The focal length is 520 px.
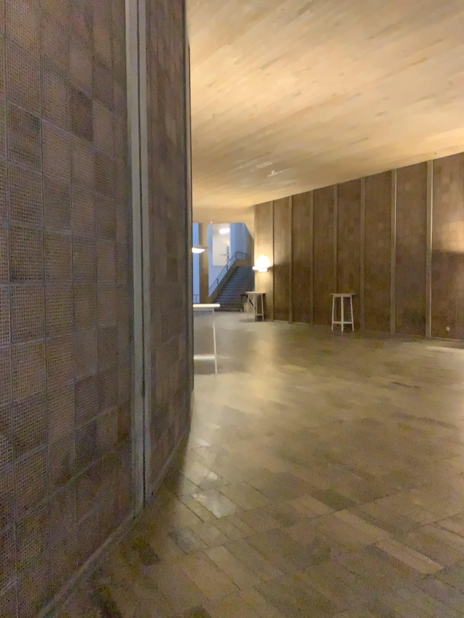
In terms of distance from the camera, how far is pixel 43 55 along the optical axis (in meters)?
2.35

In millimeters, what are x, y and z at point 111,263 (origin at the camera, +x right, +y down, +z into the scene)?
(-711, -232, 3064)

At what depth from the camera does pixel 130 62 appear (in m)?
3.27

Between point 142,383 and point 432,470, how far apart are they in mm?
2409

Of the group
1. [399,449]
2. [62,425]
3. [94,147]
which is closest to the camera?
[62,425]

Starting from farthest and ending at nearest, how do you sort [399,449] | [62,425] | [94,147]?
[399,449], [94,147], [62,425]

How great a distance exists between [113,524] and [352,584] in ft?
4.62

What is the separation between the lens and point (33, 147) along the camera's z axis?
227 cm

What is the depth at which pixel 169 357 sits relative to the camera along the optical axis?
4.61 meters

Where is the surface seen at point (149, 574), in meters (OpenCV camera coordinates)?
(-0.43, 1.45, 2.75)

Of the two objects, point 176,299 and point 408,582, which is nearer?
point 408,582

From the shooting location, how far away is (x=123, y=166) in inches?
127

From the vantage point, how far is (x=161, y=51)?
4348 mm

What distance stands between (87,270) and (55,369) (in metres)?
0.57

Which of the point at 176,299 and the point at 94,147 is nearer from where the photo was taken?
the point at 94,147

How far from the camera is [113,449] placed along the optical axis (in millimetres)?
3131

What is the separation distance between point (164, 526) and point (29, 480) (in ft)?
4.17

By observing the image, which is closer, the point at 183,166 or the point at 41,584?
the point at 41,584

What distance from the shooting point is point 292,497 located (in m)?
3.66

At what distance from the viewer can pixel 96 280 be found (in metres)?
2.86

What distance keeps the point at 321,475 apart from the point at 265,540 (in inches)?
42.5

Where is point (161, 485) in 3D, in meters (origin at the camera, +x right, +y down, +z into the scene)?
(-0.52, 1.38, 3.88)

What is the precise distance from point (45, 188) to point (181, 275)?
247 cm
